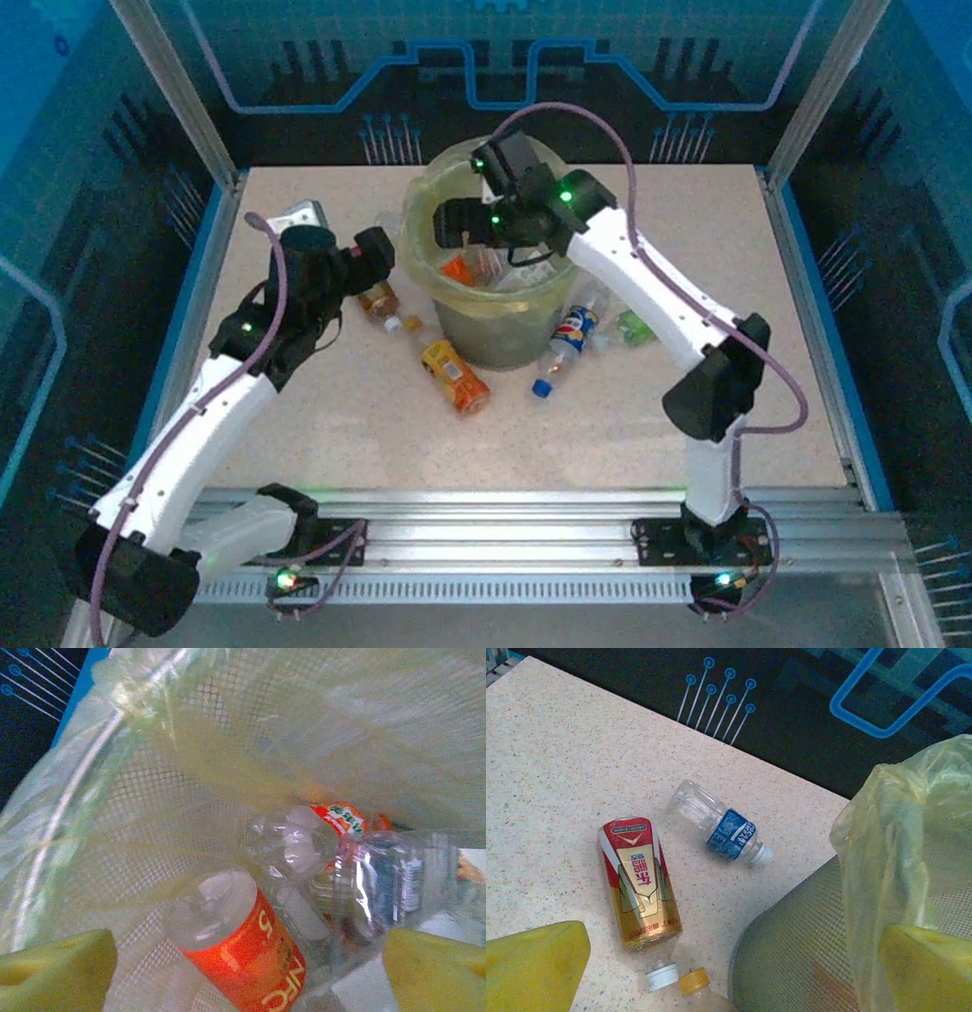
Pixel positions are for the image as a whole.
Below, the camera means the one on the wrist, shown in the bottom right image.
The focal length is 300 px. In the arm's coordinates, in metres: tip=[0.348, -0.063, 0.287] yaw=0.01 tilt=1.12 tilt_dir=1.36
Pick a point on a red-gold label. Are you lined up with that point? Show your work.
Red-gold label: at (639, 879)
Spot straight below the gripper: (622, 1000)
Offset right in the image ≈ -0.013 m (as if seen from straight overhead; perspective puts the point's pixel right of the landing spot)
Offset up in the image ≈ 0.105 m
Image right, in the arm's axes = (cos(yaw), sin(yaw)) = (cos(0.01), sin(0.01)) = (1.000, 0.010)
Image up, in the arm's axes = (-sin(yaw), cos(yaw)) = (-0.010, 1.000)
Move = offset right × image right + offset up × image up = -0.013 × (1.000, 0.010) + 0.105 × (-0.010, 1.000) = (-0.014, 0.105) m
Target = tip + move = (0.348, -0.063) + (-0.014, 0.105) = (0.334, 0.042) m
Distance to move = √((-0.014)² + 0.105²) = 0.106 m
Lined up (within 0.02 m)? 0.106 ≥ 0.02, so no
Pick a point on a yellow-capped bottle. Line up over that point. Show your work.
Yellow-capped bottle: at (692, 982)
Spot straight below the gripper: (622, 1000)
Offset right in the image ≈ 0.060 m
Offset up in the image ≈ 0.015 m
Image right, in the arm's axes = (cos(yaw), sin(yaw)) = (cos(0.01), sin(0.01)) = (1.000, 0.010)
Image up, in the arm's axes = (-sin(yaw), cos(yaw)) = (-0.010, 1.000)
Move = offset right × image right + offset up × image up = 0.060 × (1.000, 0.010) + 0.015 × (-0.010, 1.000) = (0.060, 0.016) m
Target = tip + move = (0.348, -0.063) + (0.060, 0.016) = (0.408, -0.047) m
Distance to move = √(0.060² + 0.016²) = 0.062 m
Already lined up (within 0.02 m)? 0.062 ≥ 0.02, so no
